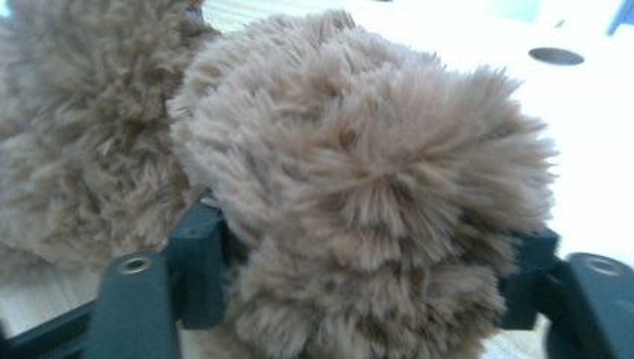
Measured point to point, the surface at (316, 103) and the bear seen at (359, 150) are 16 millimeters apart.
The distance between the lens and the surface at (316, 103) is 77 millimeters.
The surface at (314, 103) lies at roughly 77 millimeters from the camera.
The bear seen at (359, 150) has a depth from the camera of 71 millimeters.
The surface at (446, 32) has a depth from the camera of 401 millimeters.
The estimated depth of the surface at (464, 337) from the camera is 70 millimeters.
Seen from the camera, of the surface at (485, 326) and the surface at (609, 135) the further one is the surface at (609, 135).
